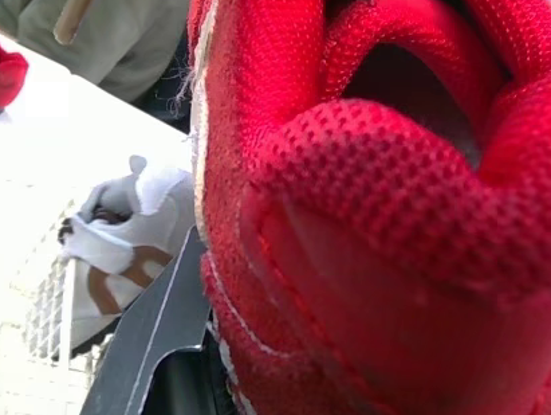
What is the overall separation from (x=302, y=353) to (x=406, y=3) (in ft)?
0.152

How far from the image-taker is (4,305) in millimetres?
405

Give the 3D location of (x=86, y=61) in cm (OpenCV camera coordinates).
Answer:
(-30.9, -24.1, 90.1)

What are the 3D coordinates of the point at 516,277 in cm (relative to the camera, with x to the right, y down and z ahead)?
(2.6, 0.8, 5.5)

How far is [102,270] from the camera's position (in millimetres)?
322

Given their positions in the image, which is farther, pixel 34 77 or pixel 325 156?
pixel 34 77

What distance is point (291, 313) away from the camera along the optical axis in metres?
0.057

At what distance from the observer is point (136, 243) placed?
1.006 feet

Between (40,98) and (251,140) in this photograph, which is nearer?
(251,140)

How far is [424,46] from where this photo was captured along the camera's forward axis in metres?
0.070

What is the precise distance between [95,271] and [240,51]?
0.286 metres

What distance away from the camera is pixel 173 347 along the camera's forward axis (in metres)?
0.065

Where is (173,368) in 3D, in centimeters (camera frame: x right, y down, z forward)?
(-1.2, 1.9, 6.5)

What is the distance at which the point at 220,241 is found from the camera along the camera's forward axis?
0.204 ft

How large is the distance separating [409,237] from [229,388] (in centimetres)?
3.0

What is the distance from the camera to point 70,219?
310 mm

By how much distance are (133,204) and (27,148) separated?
1.056 feet

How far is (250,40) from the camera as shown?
61 millimetres

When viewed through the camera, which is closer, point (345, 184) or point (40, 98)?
point (345, 184)

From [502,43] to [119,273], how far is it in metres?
0.290

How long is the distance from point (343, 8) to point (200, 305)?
0.140ft
